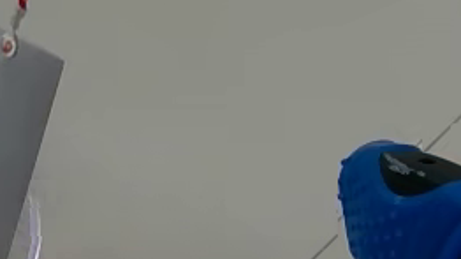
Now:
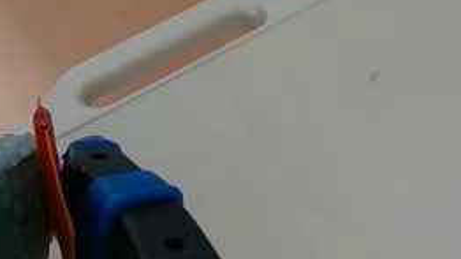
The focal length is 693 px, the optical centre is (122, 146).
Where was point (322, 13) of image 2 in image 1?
out of view
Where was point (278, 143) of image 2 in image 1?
[54, 24]
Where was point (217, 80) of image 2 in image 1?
out of view
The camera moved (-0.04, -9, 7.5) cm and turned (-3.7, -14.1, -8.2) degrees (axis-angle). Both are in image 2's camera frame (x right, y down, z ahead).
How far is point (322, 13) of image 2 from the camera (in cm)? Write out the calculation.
In image 1: out of view, so can't triangulate
Depth by eye ≈ 33.9 cm
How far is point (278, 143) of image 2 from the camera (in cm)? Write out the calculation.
In image 1: (54, 24)
Lens distortion: small
Without the rotation = (54, 24) rotated by (3.7, 14.1, 8.2) degrees = (247, -20)
Disparity in y = -20 - 143 = -163 px
Pixels from centre = -20 - 146 = -166 px
Depth = (focal length * move down - pixels from centre * move ahead) / disparity = (693 * (-9) - (-166) * 7.5) / (-163) = (-6237 - (-1245)) / (-163) = -4992 / (-163) = 30.6 cm
